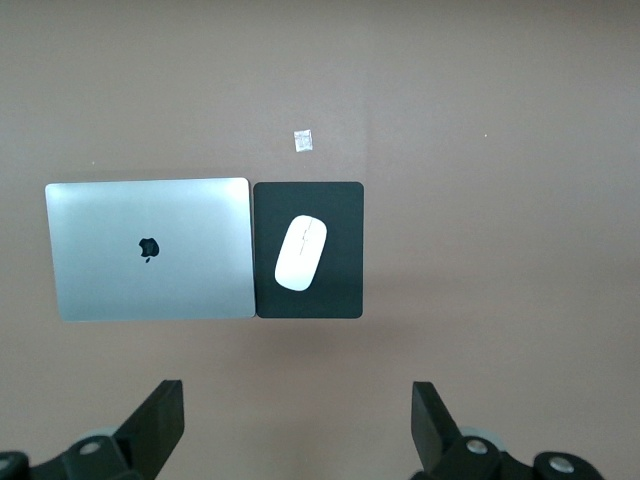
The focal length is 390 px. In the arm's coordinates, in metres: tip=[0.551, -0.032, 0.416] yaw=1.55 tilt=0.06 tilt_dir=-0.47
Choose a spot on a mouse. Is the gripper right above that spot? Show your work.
Mouse: at (303, 244)
Where the gripper would land: (324, 245)
Error right in the picture ~ -0.029 m
Error up in the picture ~ 0.003 m
Picture right, in the arm's axes = (cos(yaw), sin(yaw)) = (cos(1.55), sin(1.55)) = (0.021, 1.000)
Picture up, in the arm's axes = (-sin(yaw), cos(yaw)) = (-1.000, 0.021)
Move = error right * picture right + error up * picture up = -0.029 * (0.021, 1.000) + 0.003 * (-1.000, 0.021) = (-0.004, -0.029) m
Goal = tip + move = (0.551, -0.032) + (-0.004, -0.029) = (0.547, -0.061) m
Distance to move = sqrt((-0.004)**2 + (-0.029)**2) = 0.029 m
Lined up (within 0.02 m)? 0.029 >= 0.02, so no
